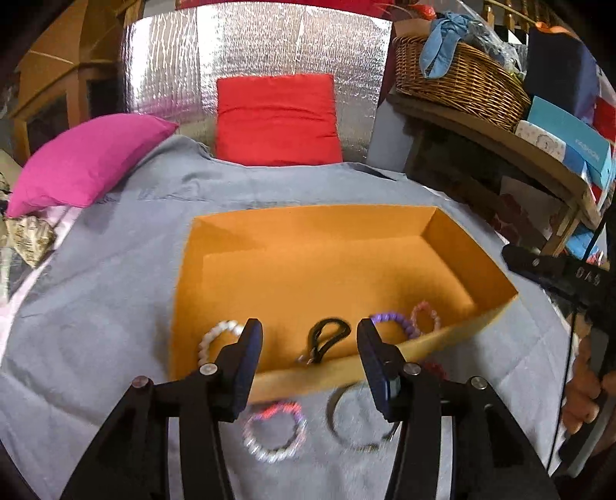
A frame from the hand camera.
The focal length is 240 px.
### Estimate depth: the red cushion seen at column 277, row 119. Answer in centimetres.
Roughly 62.2 centimetres.

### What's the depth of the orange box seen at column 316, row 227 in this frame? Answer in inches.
12.1 inches, roughly.

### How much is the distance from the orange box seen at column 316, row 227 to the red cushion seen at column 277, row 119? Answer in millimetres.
Best guess: 514 millimetres.

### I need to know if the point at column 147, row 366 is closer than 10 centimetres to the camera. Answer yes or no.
no

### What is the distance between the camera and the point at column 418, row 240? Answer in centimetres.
I'd say 36.0 centimetres.

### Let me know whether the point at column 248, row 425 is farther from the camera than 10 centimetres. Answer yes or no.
yes

